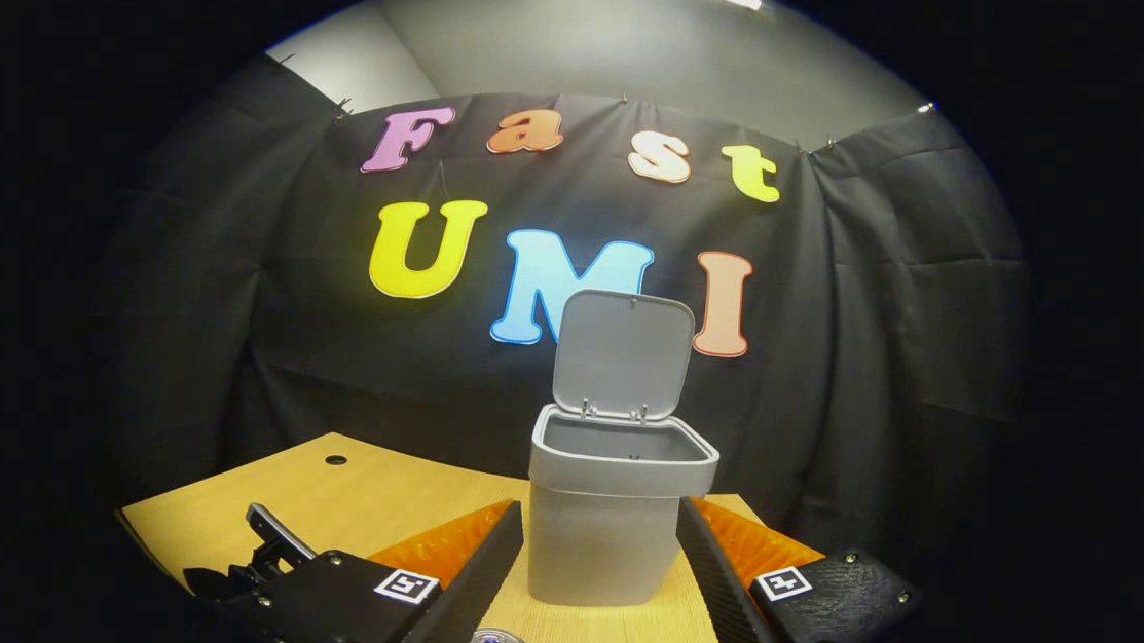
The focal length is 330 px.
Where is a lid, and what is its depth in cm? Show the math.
Pixel: (627, 331)
Endpoints: (557, 346), (687, 364)
Apparent size = √((687 - 557)² + (364 - 346)²) = 131 px
Actual size ≈ 19.5 cm
Depth = focal length × actual size / apparent size = 330 × 19.5 / 131 = 49.1 cm
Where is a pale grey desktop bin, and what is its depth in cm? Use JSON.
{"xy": [650, 464], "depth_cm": 27.4}
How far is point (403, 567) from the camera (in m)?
0.070
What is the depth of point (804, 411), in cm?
82.2
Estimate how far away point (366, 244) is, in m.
0.620
